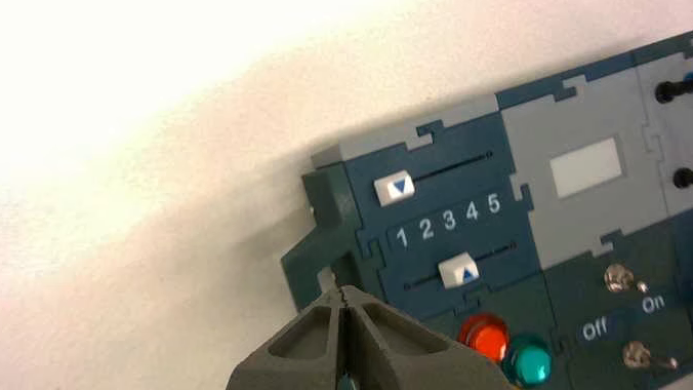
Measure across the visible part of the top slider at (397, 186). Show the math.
Actual span ≈ 2.0 cm
Edges: (376, 194), (412, 182)
Span in the image = √((412 − 376)² + (194 − 182)²) = 38 px
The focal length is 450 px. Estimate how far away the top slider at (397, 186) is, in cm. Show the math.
Depth = focal length × actual span / span in the image = 450 × 2.0 / 38 = 23.7 cm
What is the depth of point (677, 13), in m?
0.382
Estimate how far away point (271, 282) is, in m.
0.324
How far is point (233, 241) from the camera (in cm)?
31.6
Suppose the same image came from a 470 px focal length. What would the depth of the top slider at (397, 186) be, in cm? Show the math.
Depth = focal length × actual span / span in the image = 470 × 2.0 / 38 = 24.7 cm
